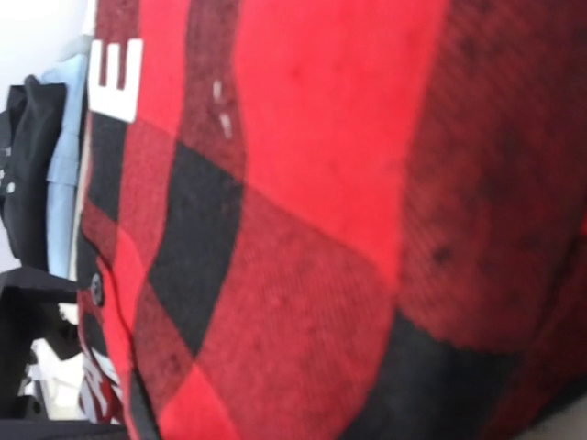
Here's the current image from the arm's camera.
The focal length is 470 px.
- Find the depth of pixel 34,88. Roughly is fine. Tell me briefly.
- In camera coordinates, pixel 34,88 has a depth of 51 cm.
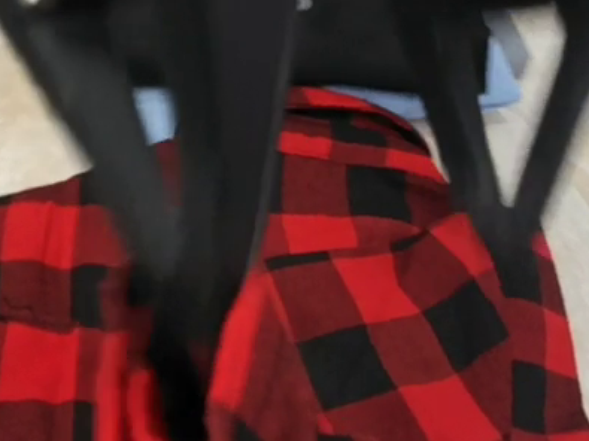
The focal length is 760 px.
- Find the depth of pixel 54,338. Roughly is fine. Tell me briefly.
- In camera coordinates, pixel 54,338 has a depth of 34 cm.
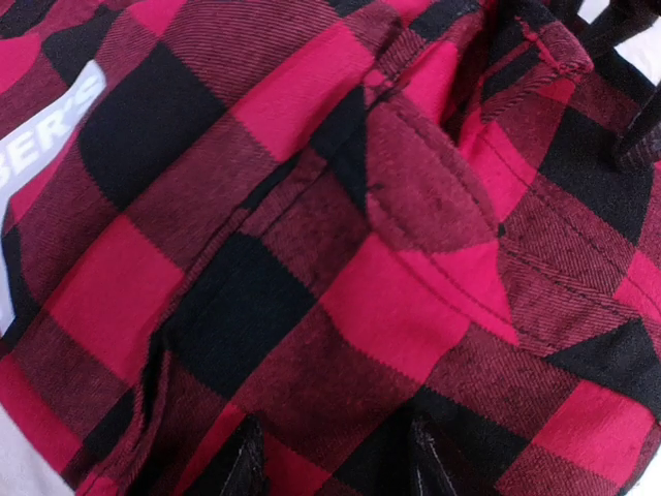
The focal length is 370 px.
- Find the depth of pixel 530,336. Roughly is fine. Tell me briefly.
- In camera coordinates, pixel 530,336 has a depth of 9 cm.
